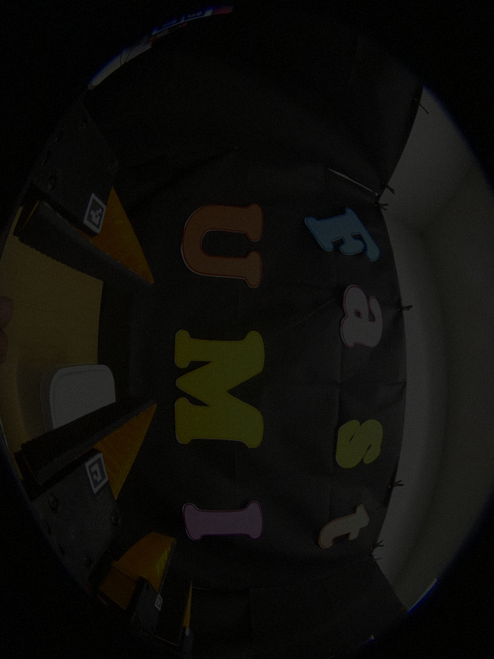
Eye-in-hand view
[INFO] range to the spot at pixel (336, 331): 26 in
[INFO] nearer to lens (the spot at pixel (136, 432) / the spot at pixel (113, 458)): The spot at pixel (113, 458)
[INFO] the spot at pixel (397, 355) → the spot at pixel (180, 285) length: 35 in
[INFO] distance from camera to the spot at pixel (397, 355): 27 in
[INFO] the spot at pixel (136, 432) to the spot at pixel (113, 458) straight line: 1 in
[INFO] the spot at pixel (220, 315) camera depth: 24 in
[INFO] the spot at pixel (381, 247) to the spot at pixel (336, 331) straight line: 18 in
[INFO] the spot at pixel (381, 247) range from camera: 27 in
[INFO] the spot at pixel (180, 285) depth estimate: 24 in
